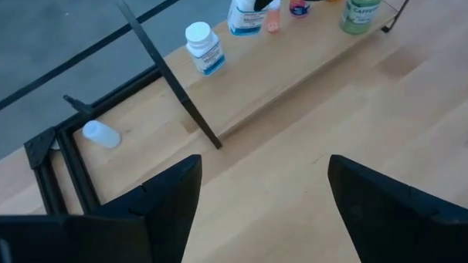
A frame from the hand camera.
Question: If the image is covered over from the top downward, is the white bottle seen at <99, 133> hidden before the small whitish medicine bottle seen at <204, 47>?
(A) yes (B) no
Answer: (B) no

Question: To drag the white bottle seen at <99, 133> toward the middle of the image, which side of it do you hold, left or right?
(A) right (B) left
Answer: (A) right

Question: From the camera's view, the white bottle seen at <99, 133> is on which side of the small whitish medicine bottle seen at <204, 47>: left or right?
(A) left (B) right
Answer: (A) left

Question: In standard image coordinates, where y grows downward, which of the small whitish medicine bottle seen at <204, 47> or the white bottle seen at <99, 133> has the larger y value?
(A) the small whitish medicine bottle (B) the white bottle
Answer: (B) the white bottle

